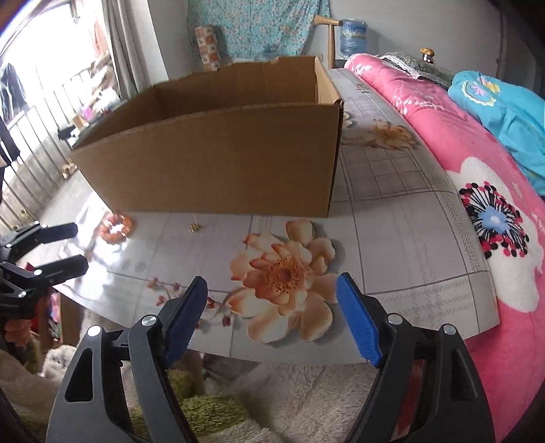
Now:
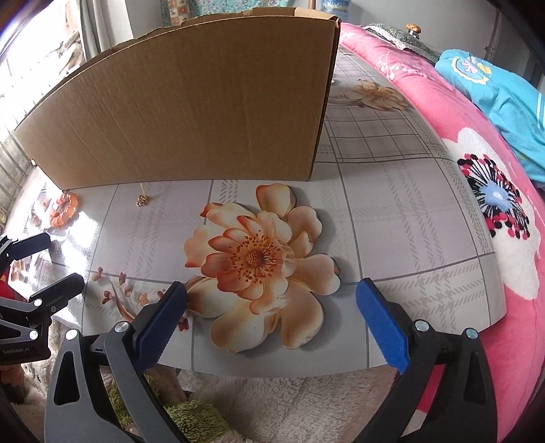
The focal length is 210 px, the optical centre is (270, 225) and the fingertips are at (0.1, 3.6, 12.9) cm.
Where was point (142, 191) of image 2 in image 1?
[194, 221]
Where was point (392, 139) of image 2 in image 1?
[398, 177]
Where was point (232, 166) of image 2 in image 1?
[267, 205]
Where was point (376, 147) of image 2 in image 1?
[384, 185]
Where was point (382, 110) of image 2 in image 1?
[392, 150]
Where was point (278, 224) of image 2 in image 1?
[302, 250]
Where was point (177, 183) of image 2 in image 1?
[223, 216]
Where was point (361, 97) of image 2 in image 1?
[375, 138]
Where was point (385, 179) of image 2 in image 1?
[389, 212]
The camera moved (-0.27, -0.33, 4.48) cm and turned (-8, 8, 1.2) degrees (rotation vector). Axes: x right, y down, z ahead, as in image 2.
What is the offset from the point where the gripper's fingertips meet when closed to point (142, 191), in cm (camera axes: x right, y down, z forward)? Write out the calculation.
Same point in image 1: (194, 221)
Lens distortion: too large to triangulate
Estimated depth ~ 15.2 cm
Right of the camera ~ -10.8 cm
Down from the camera ~ -2.9 cm
Offset = (right, down, depth) - fingertips = (-10.8, -2.9, 15.2) - (0.1, 3.6, 12.9) = (-10.9, -6.5, 2.3) cm
Would closing now pinch that exact spot? no
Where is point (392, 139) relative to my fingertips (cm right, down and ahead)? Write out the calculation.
Same point in image 1: (398, 177)
Lens distortion: significant, but it mostly cancels in the depth
Without the rotation = (398, 177) rotated by (8, -8, -1.2) degrees = (364, 147)
Shift in x = 364 - 392 = -28 px
Pixels from centre = 364 - 270 = 94 px
Depth = (focal length * move right - pixels from centre * move ahead) / shift = (210 * (-0.27) - 94 * 4.48) / (-28) = (-56.7 - 421.12) / (-28) = -477.82 / (-28) = 17.1 cm
Right of the camera ~ 12.2 cm
Down from the camera ~ -8.6 cm
Offset = (right, down, depth) - fingertips = (12.2, -8.6, 17.1) - (0.1, 3.6, 12.9) = (12.1, -12.2, 4.2) cm
Would closing now pinch that exact spot? no
